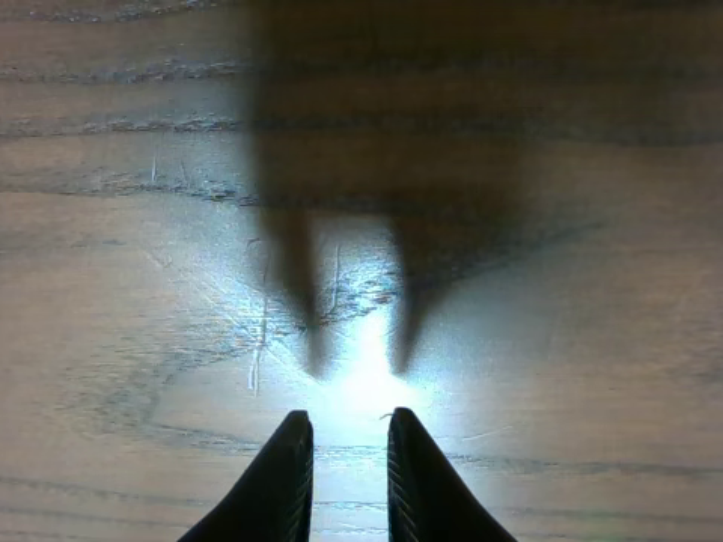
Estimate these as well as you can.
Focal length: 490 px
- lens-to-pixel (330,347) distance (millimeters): 102
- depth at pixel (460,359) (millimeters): 102
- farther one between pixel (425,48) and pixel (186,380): pixel (186,380)
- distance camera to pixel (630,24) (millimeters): 70
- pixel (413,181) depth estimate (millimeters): 83
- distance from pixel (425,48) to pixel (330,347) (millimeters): 59
